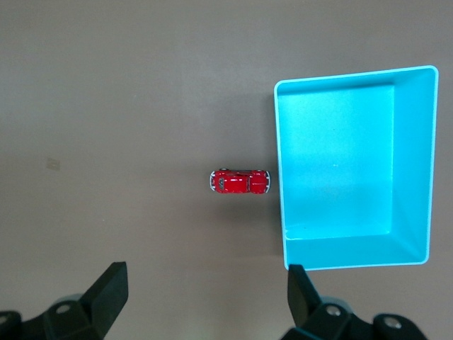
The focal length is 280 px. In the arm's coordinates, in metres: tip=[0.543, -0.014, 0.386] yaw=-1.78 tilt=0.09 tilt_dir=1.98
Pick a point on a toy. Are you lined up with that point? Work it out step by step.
Toy: at (240, 181)
Spot straight below the gripper: (234, 169)
Offset right in the picture ≈ 0.012 m
Offset up in the picture ≈ -0.017 m
Picture right, in the arm's axes = (cos(yaw), sin(yaw)) = (cos(-1.78), sin(-1.78)) = (-0.208, -0.978)
Picture up, in the arm's axes = (-sin(yaw), cos(yaw)) = (0.978, -0.208)
Move = offset right × picture right + offset up × picture up = 0.012 × (-0.208, -0.978) + (-0.017) × (0.978, -0.208) = (-0.019, -0.008) m
Target = tip + move = (0.543, -0.014) + (-0.019, -0.008) = (0.524, -0.022) m
Distance to move = √((-0.019)² + (-0.008)²) = 0.021 m
Lined up (within 0.02 m)? 0.021 ≥ 0.02, so no
